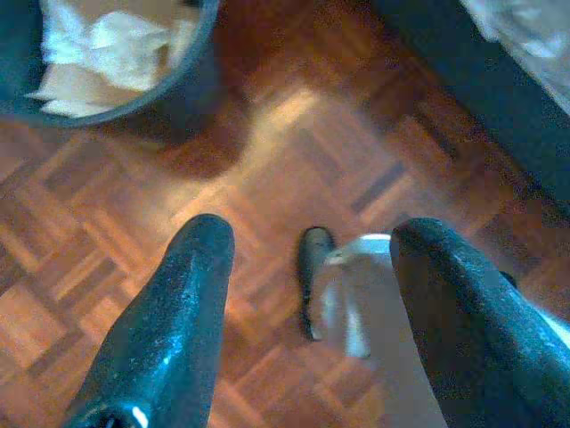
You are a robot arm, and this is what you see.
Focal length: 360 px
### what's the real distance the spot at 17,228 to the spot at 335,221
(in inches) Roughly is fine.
approximately 23 inches

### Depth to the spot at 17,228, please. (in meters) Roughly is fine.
approximately 0.66 meters

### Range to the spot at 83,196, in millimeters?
approximately 660 millimeters

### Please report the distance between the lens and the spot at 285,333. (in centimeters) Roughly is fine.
approximately 65 centimeters

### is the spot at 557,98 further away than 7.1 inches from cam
yes

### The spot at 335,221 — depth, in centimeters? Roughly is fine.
approximately 65 centimeters

